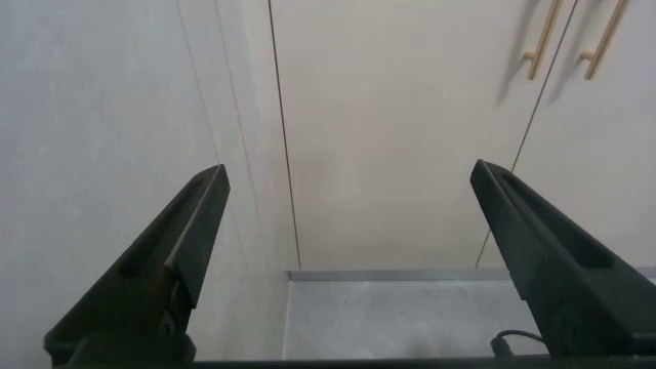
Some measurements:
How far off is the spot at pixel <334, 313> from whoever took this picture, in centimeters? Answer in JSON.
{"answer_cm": 80.5}
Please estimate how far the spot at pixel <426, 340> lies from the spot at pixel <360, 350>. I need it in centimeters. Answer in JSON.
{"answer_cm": 15.7}
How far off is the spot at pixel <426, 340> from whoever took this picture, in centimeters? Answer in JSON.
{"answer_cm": 76.1}
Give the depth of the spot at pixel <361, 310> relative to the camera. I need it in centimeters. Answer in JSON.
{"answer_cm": 81.5}
